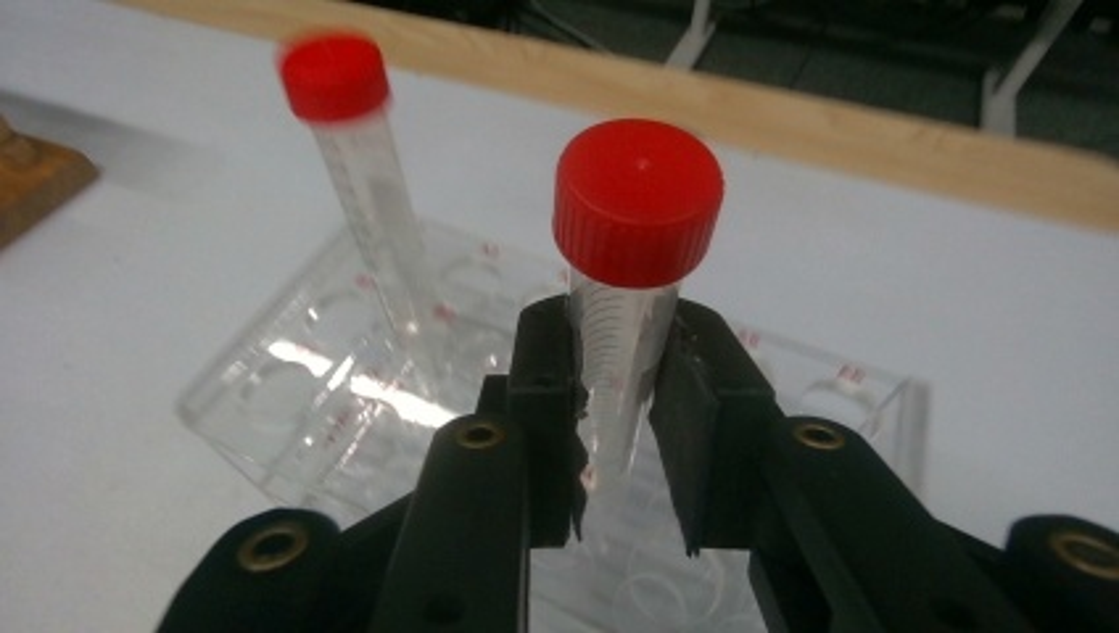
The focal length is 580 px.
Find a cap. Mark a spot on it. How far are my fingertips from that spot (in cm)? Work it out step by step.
Where the fingertips would meet: pixel (604, 349), depth: about 11.2 cm
Cap: pixel (331, 61), depth: about 11.4 cm
Ahead = object depth - fingertip depth = 11.4 - 11.2 = 0.2 cm
Right of the fingertips: about -5.4 cm
Down from the fingertips: about -5.7 cm
Distance = sqrt(ahead^2 + right^2 + down^2) = sqrt(0.2^2 + (-5.4)^2 + (-5.7)^2) = 7.9 cm
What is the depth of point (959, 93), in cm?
141.4
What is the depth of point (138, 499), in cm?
18.8
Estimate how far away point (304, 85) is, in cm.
11.2
